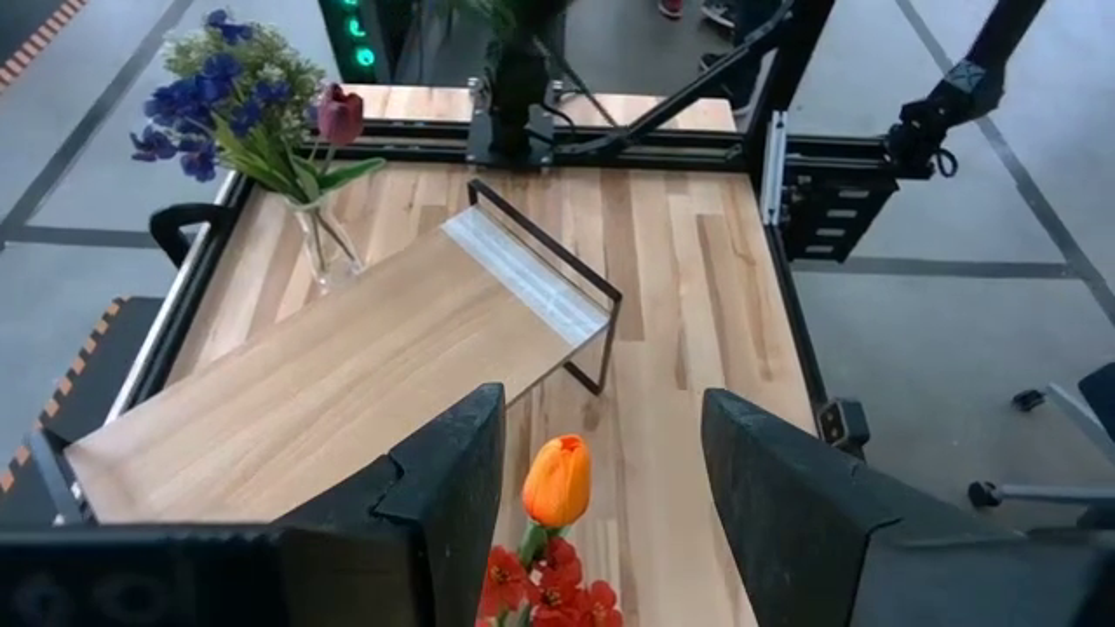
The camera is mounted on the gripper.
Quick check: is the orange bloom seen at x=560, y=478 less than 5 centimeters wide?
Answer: Yes.
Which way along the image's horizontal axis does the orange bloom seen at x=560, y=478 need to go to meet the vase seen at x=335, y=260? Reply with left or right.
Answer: Left.
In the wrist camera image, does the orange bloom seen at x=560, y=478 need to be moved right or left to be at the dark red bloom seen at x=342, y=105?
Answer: Left.
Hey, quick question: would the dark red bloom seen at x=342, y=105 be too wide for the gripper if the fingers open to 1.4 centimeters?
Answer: Yes.
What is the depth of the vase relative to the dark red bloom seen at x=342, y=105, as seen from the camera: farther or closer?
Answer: Farther.
